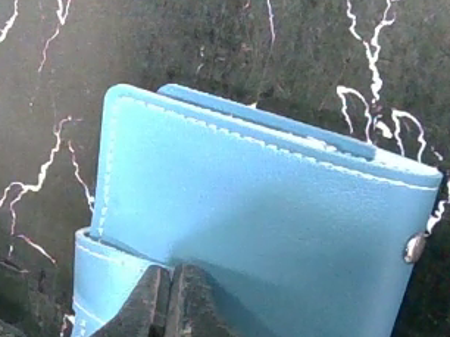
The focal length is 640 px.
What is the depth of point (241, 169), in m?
0.138
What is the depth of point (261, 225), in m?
0.138
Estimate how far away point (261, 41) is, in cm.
14.7
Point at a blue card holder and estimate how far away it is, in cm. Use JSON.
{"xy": [241, 192], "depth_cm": 13.9}
